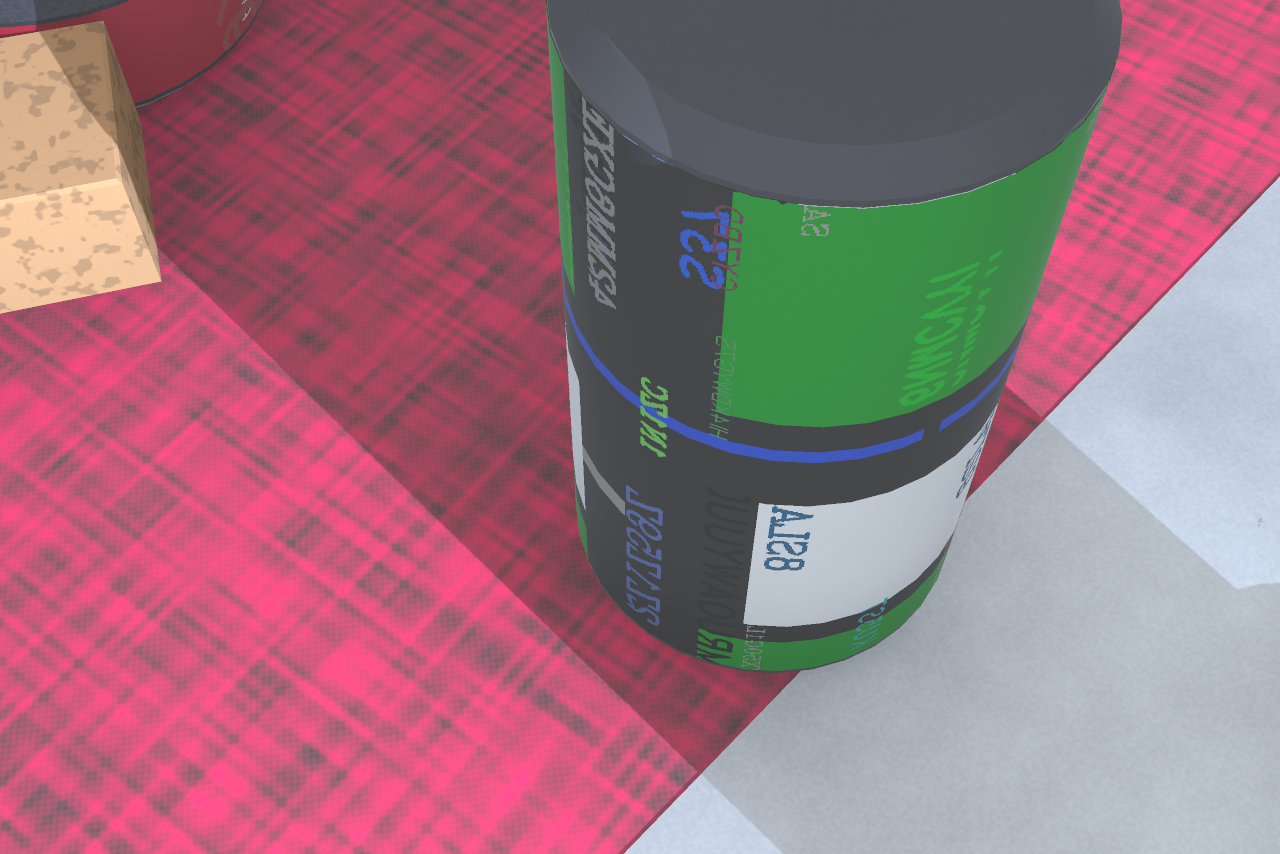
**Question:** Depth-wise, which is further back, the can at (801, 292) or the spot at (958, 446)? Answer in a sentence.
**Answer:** Of the can at (801, 292) and the spot at (958, 446), the more remote from the camera is the spot at (958, 446).

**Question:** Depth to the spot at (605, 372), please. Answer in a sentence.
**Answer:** The spot at (605, 372) sits 20.6 cm from the camera.

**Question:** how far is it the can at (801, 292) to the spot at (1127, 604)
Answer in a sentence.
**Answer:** Measured point to point, the can at (801, 292) and the spot at (1127, 604) are 12.3 cm apart.

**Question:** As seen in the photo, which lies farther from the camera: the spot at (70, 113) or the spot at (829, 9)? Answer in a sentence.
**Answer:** Of the pair the spot at (70, 113) and the spot at (829, 9), the one farther out is the spot at (70, 113).

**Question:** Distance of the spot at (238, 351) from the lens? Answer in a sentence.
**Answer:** Relative to the camera, the spot at (238, 351) sits at a depth of 29.5 cm.

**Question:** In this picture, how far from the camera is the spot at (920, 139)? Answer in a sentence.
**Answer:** Relative to the camera, the spot at (920, 139) sits at a depth of 15.8 cm.

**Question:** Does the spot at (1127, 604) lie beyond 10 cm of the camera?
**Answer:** yes

